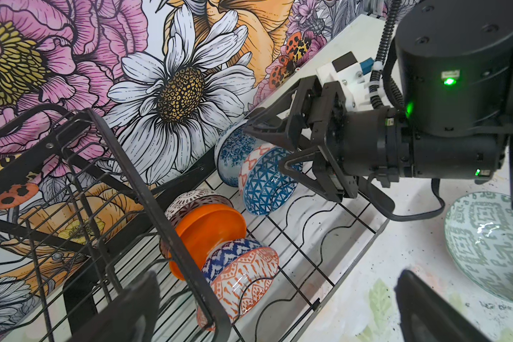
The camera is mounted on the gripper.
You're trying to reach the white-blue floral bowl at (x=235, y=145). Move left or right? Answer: left
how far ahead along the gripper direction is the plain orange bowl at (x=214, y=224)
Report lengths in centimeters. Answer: 20.4 centimeters
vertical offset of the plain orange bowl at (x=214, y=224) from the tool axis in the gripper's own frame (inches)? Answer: 6.2 inches down
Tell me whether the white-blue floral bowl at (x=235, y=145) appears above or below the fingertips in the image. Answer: above
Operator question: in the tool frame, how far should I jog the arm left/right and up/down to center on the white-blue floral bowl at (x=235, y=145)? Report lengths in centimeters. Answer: 6.6 centimeters to the left, then 8.6 centimeters down
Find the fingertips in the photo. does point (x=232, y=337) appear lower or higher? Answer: lower
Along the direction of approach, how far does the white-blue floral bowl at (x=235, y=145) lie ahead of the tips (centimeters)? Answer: 29.8 centimeters
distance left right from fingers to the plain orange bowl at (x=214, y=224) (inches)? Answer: 3.5 inches to the left
